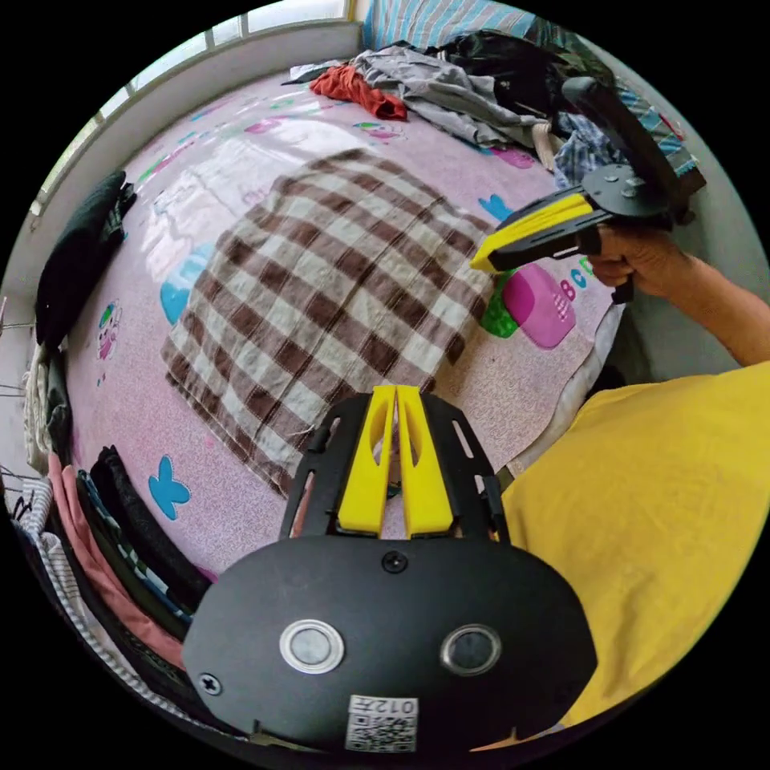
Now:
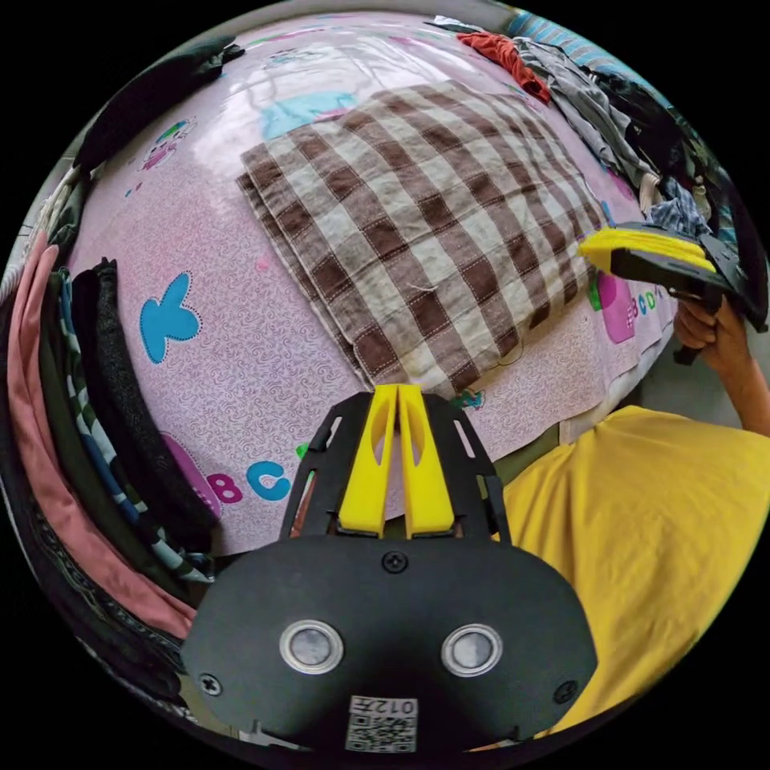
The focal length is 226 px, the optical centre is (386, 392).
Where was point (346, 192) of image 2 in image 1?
[227, 373]
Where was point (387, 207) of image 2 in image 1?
[253, 376]
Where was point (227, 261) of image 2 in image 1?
[187, 444]
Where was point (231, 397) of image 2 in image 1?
[227, 535]
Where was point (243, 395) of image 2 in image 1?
[233, 532]
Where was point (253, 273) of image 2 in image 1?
[206, 449]
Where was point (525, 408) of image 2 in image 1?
hidden
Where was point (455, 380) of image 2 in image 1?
hidden
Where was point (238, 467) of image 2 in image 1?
hidden
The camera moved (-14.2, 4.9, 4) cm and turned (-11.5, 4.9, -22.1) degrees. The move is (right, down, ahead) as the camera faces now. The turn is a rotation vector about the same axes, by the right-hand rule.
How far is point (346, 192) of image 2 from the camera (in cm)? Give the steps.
In image 1: (227, 373)
Lens distortion: too large to triangulate
Depth: about 15.9 cm
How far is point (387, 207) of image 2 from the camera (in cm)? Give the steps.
In image 1: (253, 376)
Lens distortion: too large to triangulate
Depth: about 16.6 cm
